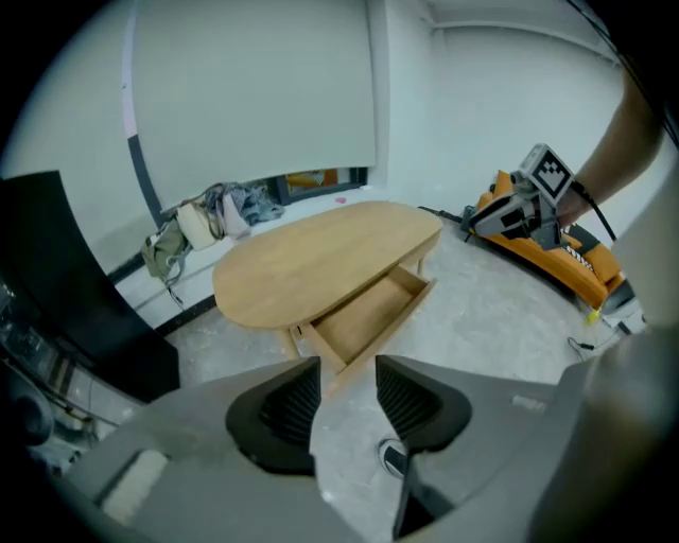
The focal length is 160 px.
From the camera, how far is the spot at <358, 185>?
Looks like 151.4 centimetres.
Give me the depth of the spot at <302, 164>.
Somewhere near 99.5 centimetres.
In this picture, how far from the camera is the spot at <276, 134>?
About 77.8 centimetres from the camera.
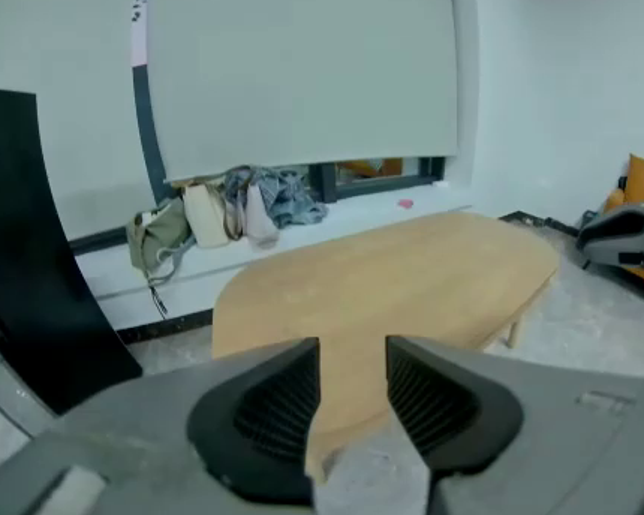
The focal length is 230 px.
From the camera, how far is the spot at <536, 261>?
Looks like 47.8 centimetres.
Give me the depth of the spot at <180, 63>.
Somewhere near 65.3 centimetres.
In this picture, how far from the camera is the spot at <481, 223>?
About 71.1 centimetres from the camera.
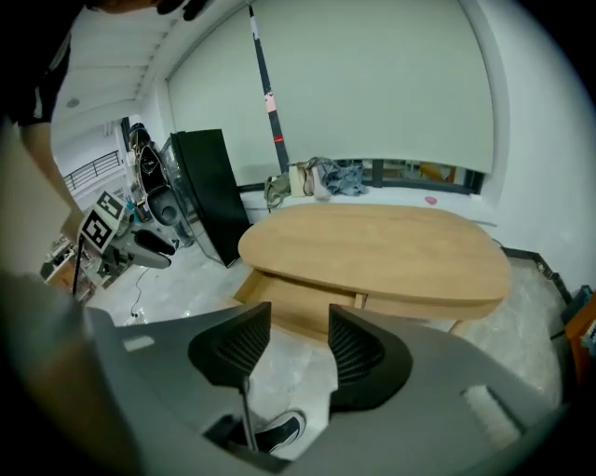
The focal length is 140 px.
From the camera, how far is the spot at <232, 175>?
Looks like 99.5 centimetres.
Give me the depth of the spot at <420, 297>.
Somewhere near 21.6 centimetres.
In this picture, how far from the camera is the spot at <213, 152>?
About 81.4 centimetres from the camera.
